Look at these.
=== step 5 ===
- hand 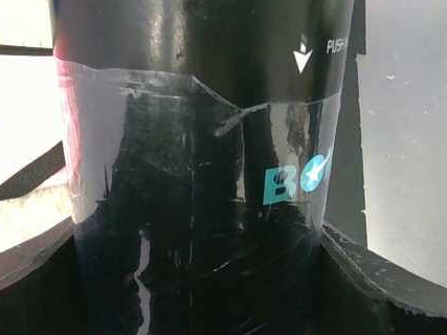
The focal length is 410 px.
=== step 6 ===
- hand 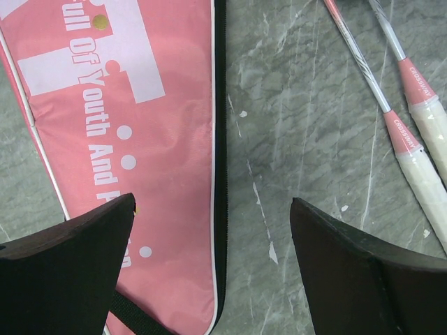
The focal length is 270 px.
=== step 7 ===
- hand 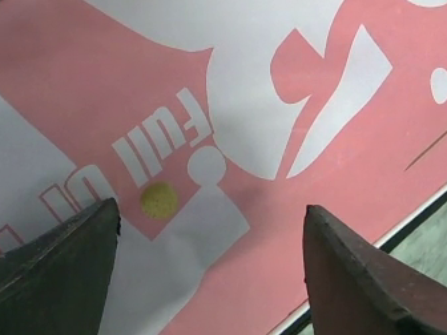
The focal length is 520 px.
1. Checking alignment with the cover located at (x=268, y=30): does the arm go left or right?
Right
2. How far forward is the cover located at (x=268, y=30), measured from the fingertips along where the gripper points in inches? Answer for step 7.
About 2.5 inches
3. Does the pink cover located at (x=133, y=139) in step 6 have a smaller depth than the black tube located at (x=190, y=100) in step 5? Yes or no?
No
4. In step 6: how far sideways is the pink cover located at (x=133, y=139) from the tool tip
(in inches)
Left: 2.7 inches
